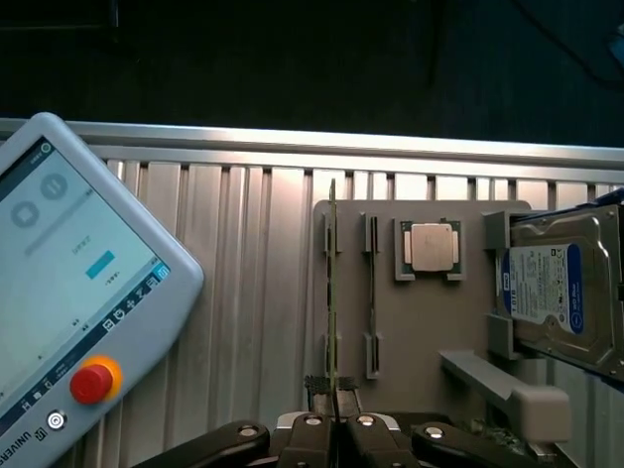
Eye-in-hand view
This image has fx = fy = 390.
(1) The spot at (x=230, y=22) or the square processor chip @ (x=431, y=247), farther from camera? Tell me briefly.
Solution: The farther one is the spot at (x=230, y=22).
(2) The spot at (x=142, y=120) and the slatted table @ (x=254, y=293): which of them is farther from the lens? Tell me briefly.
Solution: That's the spot at (x=142, y=120).
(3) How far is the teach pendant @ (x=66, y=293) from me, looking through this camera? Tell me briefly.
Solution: About 334 millimetres.
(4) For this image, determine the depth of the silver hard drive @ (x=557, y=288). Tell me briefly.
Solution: The depth is 270 millimetres.
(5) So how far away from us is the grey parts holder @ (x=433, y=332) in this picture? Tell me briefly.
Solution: I'd estimate 360 millimetres.
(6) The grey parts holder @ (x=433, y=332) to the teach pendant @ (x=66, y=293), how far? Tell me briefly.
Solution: Around 327 millimetres, point to point.
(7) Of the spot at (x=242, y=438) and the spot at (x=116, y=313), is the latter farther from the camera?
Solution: Yes
